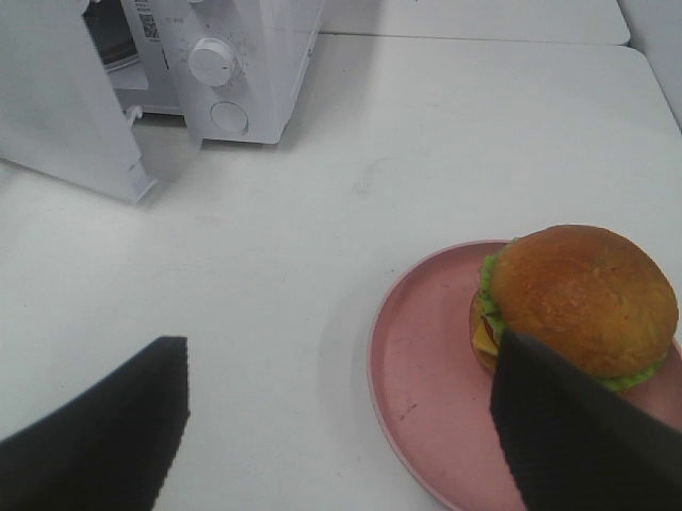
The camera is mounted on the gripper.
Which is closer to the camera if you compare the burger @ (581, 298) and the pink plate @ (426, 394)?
It looks like the burger is nearer.
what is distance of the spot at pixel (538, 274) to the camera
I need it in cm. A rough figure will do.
The depth is 32 cm.
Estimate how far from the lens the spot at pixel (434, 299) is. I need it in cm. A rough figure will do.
The depth is 42 cm.
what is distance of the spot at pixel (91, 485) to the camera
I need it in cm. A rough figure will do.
It's about 8 cm away.
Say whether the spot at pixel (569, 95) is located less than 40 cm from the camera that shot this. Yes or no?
No.
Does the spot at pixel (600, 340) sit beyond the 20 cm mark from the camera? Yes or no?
Yes.
